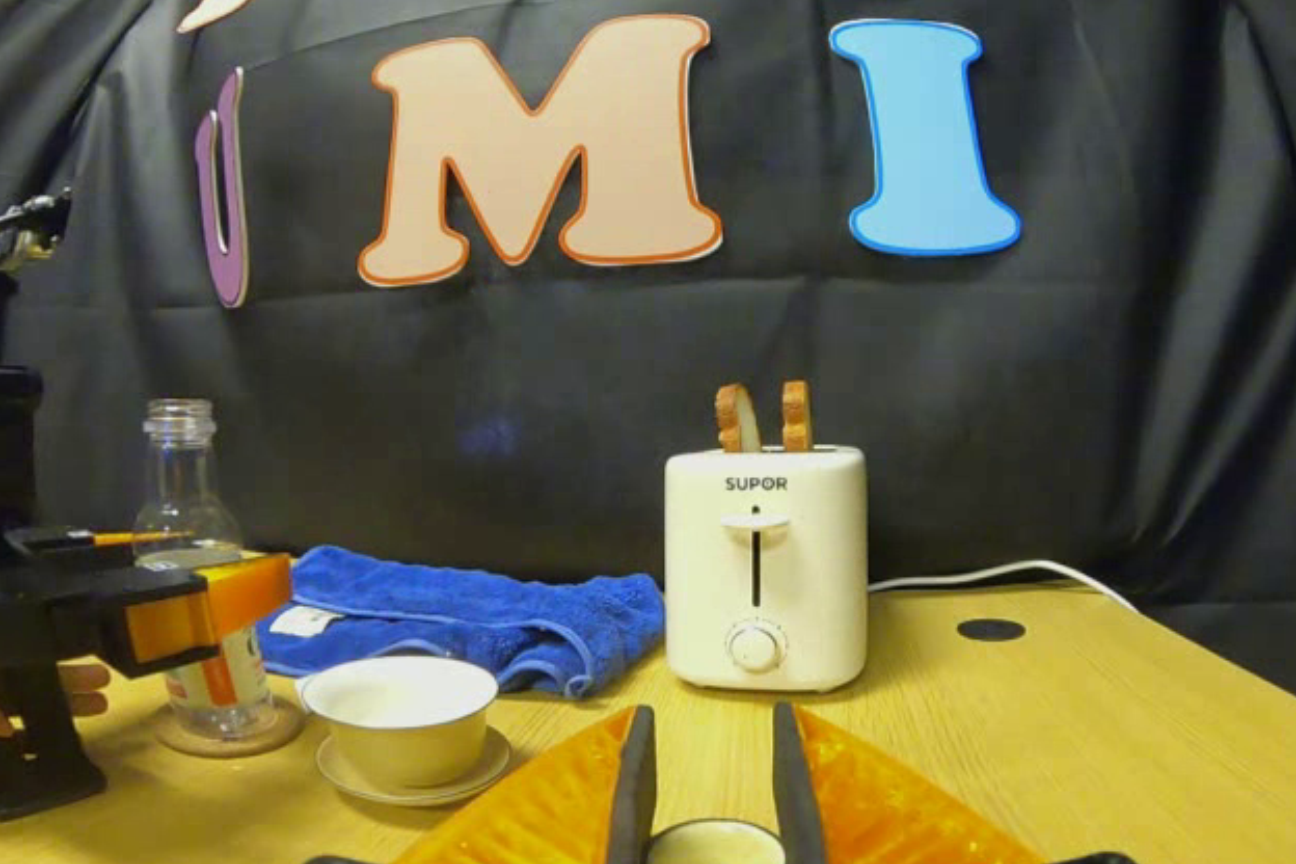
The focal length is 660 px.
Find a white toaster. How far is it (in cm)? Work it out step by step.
Pixel: (763, 505)
Edge pixels: (665, 569), (865, 569)
Apparent size = 865 - 665 = 200 px
Physical size: about 12.4 cm
Distance = focal length * physical size / apparent size = 660 * 12.4 / 200 = 40.9 cm
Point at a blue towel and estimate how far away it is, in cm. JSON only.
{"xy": [559, 640], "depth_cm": 40.7}
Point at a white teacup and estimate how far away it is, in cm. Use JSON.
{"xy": [401, 703], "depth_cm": 25.7}
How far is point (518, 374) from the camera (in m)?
0.64
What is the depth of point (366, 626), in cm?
41.6
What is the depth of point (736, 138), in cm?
59.5
